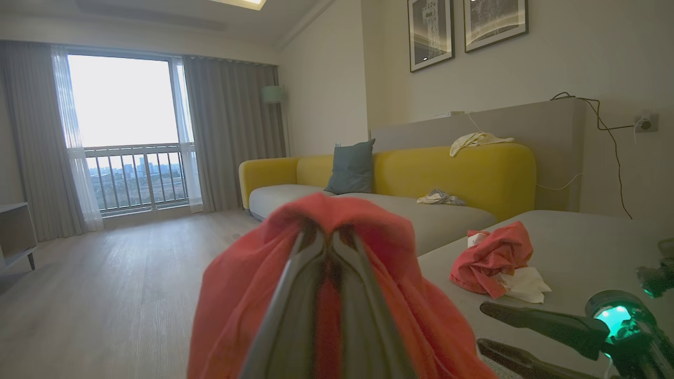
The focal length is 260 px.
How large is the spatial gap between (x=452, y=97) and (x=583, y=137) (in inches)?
37.52

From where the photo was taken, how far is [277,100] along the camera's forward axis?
374.7 cm

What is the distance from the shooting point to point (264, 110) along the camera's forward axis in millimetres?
3791

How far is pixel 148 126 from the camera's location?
3087 millimetres

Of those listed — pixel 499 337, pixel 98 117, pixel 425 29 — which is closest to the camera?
pixel 499 337

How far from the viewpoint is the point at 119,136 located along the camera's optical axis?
2.920 meters

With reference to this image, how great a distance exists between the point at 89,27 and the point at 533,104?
3.973 metres

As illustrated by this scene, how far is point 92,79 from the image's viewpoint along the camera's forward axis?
2731 millimetres

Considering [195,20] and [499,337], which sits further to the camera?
[195,20]

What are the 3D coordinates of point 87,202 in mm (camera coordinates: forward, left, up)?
(2670, 2647, -222)

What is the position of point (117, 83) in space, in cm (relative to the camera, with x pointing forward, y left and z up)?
(287.7, 249.7, 113.2)

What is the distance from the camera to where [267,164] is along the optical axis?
2937 mm

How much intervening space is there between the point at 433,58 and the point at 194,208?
322.8 centimetres

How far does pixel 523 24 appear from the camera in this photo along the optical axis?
160.8 centimetres

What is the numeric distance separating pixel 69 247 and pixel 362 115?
9.677 ft

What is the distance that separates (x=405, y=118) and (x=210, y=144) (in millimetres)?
2519

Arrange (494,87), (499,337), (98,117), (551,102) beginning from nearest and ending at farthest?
1. (499,337)
2. (551,102)
3. (494,87)
4. (98,117)

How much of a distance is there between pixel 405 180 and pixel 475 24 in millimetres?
1313

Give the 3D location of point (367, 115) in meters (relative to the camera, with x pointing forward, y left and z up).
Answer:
(2.507, -0.318, 0.653)

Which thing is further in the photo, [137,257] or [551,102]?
[137,257]

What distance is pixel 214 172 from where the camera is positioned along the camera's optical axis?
11.338 feet

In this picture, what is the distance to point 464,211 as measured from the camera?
120.2cm

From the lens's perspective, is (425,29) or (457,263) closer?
(457,263)
